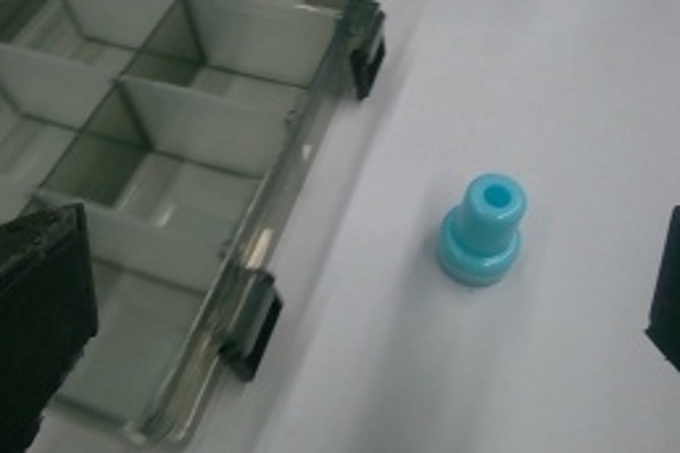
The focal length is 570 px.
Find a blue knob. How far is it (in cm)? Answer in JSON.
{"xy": [478, 235], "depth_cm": 17.2}
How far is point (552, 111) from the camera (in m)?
0.232
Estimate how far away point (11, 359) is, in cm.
6.5
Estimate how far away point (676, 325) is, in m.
0.084
